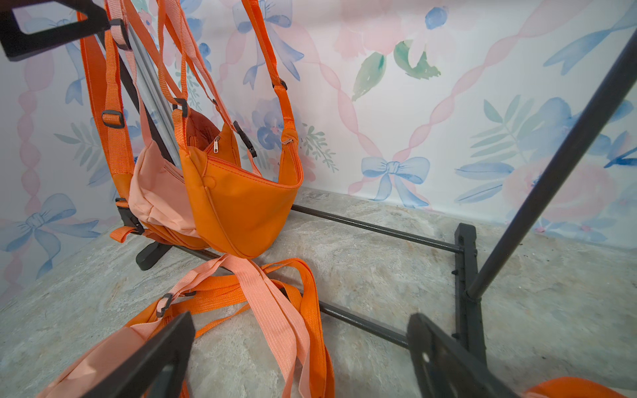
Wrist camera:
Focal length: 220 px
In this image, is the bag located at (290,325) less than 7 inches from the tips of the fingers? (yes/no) no
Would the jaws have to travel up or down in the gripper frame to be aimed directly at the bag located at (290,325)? down
